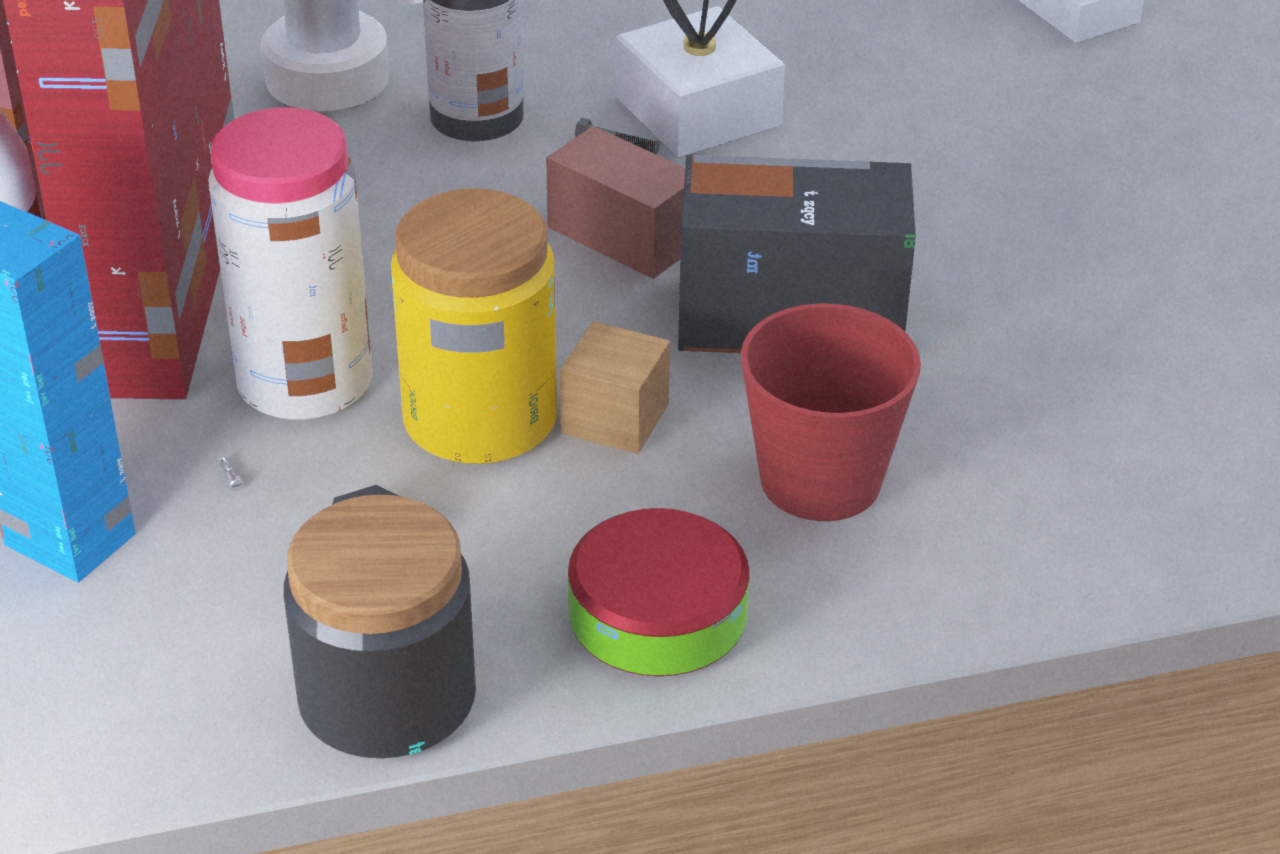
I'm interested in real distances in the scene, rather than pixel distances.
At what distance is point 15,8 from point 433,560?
0.328 metres

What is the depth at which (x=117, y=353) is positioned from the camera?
3.879 ft

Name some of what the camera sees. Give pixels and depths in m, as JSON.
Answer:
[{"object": "block", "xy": [617, 200], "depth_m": 1.271}, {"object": "box", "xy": [55, 406], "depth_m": 1.034}]

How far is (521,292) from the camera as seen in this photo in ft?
3.617

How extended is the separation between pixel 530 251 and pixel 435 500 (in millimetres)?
140

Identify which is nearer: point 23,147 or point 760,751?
point 760,751

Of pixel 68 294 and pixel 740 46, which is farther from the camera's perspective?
pixel 740 46

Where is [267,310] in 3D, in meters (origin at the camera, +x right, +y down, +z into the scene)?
(-0.186, -0.058, 1.137)

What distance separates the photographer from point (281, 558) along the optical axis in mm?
1113

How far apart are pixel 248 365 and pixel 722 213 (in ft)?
0.847

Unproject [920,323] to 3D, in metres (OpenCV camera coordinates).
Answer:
(0.155, -0.057, 1.258)

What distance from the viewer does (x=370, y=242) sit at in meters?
1.311

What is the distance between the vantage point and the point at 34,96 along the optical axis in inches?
42.53

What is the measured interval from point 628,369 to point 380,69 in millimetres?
358

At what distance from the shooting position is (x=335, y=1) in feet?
4.527

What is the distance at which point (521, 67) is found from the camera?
138.5 centimetres

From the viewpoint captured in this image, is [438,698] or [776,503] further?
[776,503]

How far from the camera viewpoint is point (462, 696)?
1.015m
